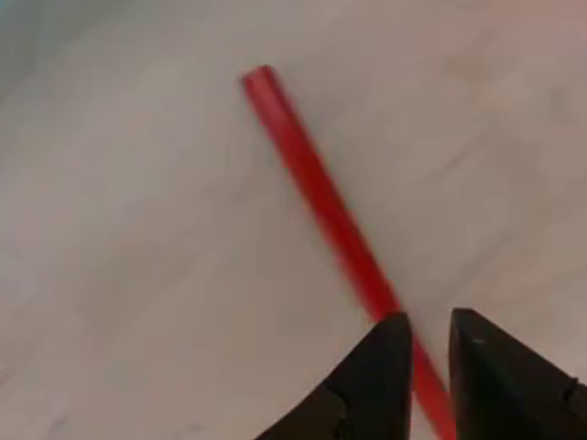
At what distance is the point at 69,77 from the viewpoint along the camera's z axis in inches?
5.03

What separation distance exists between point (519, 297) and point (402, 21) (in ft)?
0.233

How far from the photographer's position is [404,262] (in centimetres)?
13.1

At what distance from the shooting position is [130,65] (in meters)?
0.128

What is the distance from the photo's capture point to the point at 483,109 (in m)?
0.129

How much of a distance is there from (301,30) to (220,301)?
0.064 metres

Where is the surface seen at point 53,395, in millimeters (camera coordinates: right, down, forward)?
(-54, 40, 133)

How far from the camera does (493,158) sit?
13.0 cm

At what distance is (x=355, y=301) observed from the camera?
0.132m

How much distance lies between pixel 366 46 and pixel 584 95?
54 mm

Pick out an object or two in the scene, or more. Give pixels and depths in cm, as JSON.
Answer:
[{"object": "red pencil", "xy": [322, 215], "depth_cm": 13.0}]

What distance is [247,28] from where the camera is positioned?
0.127 m

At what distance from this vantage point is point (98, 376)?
0.436 ft

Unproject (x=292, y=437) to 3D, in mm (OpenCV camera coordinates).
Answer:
(0, 23, 59)

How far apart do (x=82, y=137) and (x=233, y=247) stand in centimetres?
4.0
